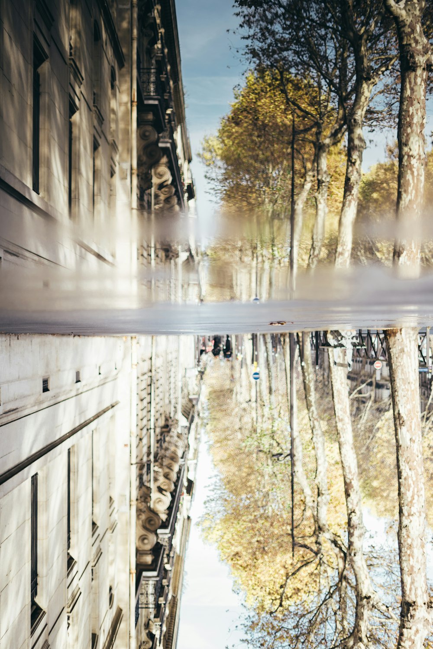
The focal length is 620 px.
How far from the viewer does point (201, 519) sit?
83.1 ft

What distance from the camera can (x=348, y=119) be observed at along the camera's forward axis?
58.4ft

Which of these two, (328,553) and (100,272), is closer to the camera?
(100,272)

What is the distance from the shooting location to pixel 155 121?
1877 centimetres

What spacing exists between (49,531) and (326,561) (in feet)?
43.8

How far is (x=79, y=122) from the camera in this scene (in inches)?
396

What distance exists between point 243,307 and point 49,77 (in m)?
5.07

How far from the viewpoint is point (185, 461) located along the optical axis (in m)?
24.0

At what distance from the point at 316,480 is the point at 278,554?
3122 mm

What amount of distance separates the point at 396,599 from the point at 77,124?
1498 centimetres

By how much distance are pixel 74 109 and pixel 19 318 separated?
23.4 ft

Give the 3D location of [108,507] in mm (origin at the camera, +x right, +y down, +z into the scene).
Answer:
(-2197, 3729, 12508)

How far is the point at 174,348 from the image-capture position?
38.6 m

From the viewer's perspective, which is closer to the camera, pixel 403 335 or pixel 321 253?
pixel 403 335

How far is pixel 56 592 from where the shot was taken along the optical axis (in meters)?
7.50

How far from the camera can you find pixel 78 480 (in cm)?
912

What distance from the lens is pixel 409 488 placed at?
10516 mm

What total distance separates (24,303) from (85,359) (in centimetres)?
674

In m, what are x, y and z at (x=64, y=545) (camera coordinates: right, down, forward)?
(-2.00, 2.92, 8.11)

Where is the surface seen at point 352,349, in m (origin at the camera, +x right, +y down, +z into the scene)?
(3.93, 0.72, 17.83)

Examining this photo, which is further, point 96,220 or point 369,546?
point 369,546

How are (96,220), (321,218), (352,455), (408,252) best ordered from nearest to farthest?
(408,252), (96,220), (352,455), (321,218)

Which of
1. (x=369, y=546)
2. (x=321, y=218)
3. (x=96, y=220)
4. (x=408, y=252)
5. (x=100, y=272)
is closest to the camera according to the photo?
(x=100, y=272)
